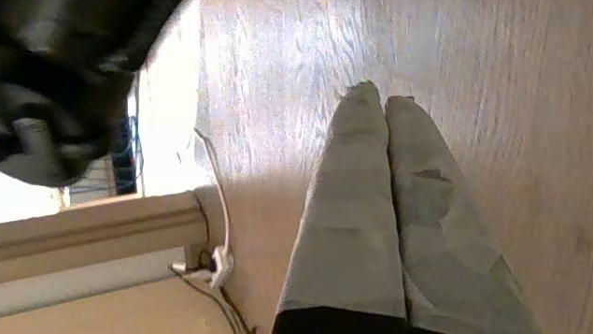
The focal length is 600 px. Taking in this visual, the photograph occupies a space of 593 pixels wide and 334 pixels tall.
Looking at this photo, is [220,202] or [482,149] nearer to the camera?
[482,149]

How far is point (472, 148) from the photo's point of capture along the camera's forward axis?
1.546 feet

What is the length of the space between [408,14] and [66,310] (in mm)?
1194

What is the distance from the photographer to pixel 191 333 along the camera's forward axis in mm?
1376

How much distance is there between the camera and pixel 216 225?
4.709 ft

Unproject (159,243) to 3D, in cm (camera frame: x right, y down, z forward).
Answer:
(-32.4, 18.2, 146.9)

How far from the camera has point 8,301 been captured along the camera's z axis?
4.619 ft

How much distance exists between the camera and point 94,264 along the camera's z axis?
1446 millimetres

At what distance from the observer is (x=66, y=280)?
1.434 metres

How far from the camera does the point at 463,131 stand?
0.479m

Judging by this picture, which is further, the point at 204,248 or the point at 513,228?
the point at 204,248

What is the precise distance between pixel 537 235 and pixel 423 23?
20.0cm

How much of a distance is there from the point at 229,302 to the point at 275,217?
0.480 meters

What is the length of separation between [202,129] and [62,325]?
0.541m

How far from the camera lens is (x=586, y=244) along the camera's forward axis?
0.378 metres

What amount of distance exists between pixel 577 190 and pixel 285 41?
52.6 cm

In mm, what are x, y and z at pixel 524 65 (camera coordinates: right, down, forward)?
(157, -69, 400)

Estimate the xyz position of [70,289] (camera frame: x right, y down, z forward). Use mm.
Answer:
(-522, 284, 1441)

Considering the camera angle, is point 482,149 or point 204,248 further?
point 204,248

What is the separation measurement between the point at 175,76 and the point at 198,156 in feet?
0.975

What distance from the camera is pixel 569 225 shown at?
389mm
